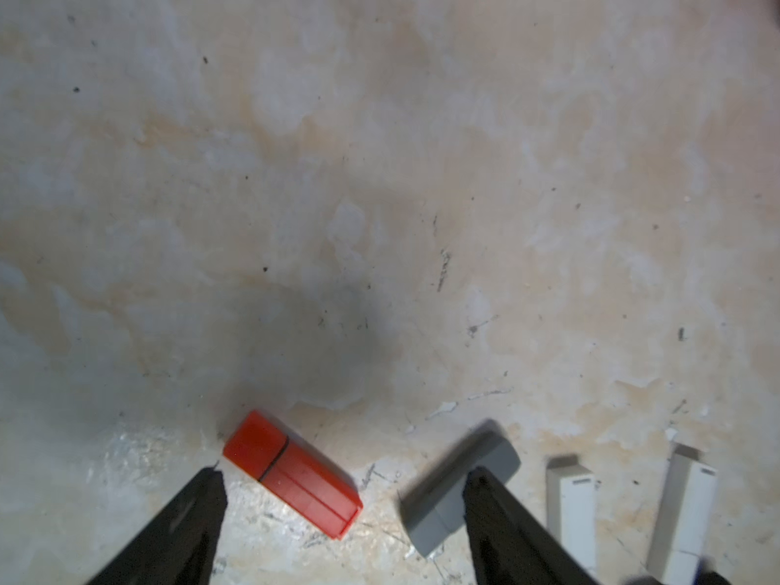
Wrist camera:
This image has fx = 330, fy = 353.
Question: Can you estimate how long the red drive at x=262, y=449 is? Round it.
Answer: 2 inches

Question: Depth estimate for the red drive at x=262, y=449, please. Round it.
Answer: 5 inches

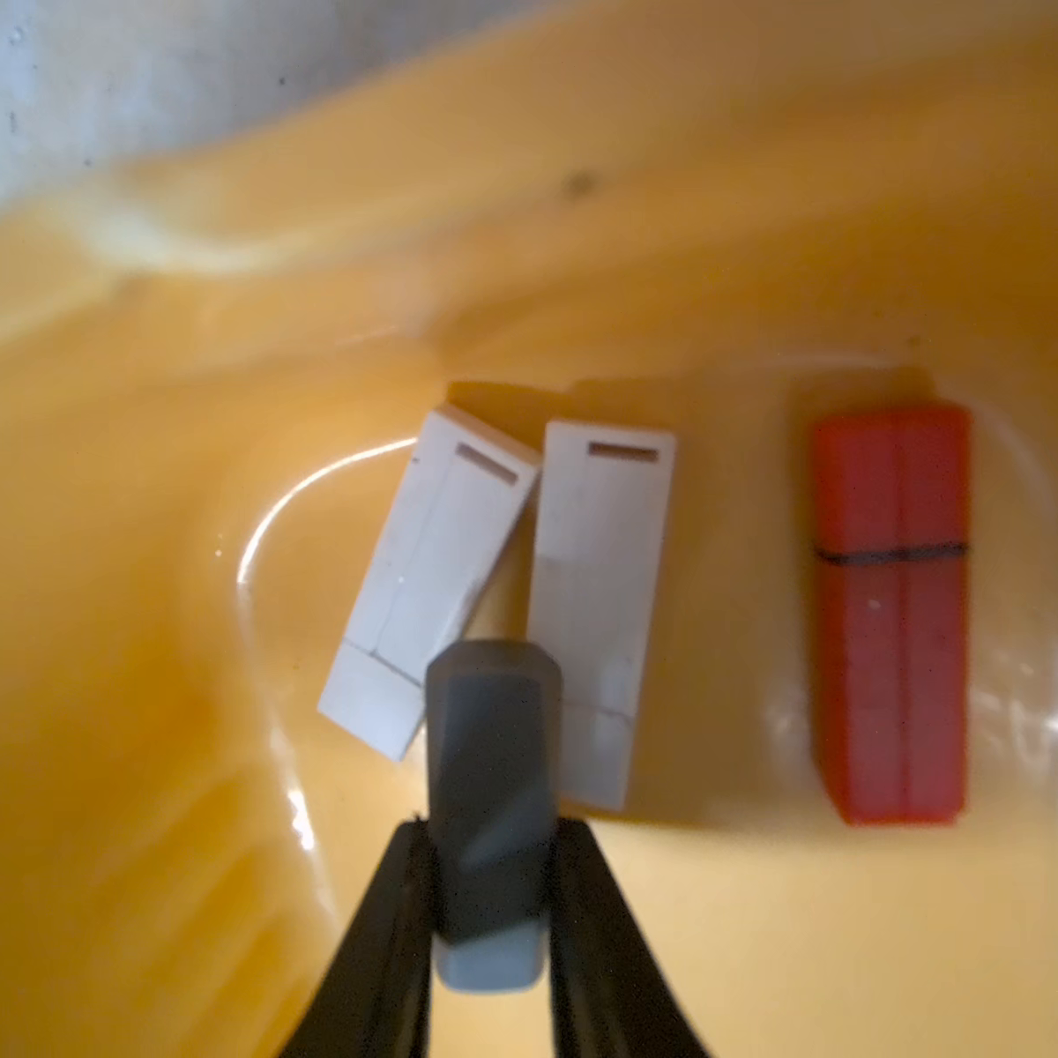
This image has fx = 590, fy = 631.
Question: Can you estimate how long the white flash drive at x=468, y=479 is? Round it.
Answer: 2 inches

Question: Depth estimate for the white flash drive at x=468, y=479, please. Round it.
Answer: 4 inches

